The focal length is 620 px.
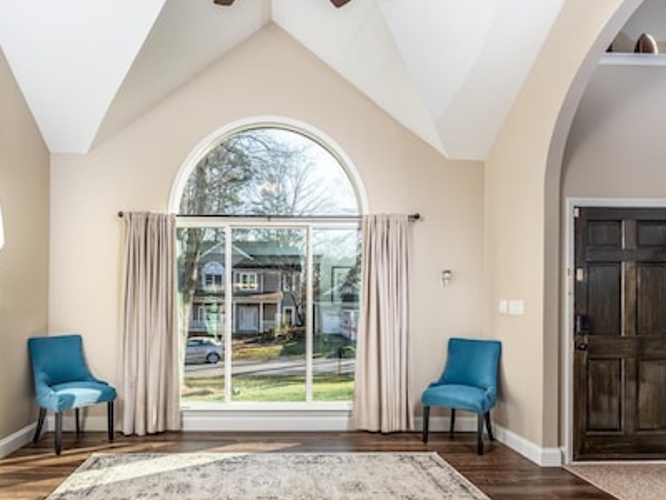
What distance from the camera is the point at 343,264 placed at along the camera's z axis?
6107 millimetres

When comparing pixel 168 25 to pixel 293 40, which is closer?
pixel 168 25

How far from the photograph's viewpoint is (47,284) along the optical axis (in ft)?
18.2

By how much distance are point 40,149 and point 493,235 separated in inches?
166

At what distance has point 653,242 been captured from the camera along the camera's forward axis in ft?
16.9

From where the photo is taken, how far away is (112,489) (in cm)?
400

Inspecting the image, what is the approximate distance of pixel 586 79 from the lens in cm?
458

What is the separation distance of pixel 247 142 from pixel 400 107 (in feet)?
4.89

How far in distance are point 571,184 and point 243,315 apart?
3.11 meters

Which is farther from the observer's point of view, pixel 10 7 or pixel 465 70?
pixel 465 70

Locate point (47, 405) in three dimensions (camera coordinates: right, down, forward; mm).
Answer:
(-2283, 1245, 4771)

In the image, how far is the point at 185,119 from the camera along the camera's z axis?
5843 millimetres

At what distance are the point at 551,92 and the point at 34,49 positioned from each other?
13.0ft

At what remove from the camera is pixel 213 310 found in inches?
234

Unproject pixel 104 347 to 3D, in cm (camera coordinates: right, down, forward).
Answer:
(-215, 91, 565)

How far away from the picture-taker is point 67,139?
552 centimetres

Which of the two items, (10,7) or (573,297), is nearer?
(10,7)

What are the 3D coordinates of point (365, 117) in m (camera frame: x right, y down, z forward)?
(0.30, -1.28, 6.07)

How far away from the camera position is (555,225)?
5.00 meters

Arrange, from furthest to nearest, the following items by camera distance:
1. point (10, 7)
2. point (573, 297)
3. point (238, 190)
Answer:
point (238, 190)
point (573, 297)
point (10, 7)

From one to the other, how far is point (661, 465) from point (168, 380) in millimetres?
4094

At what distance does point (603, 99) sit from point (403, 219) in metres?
1.91

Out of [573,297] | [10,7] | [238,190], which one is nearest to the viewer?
[10,7]
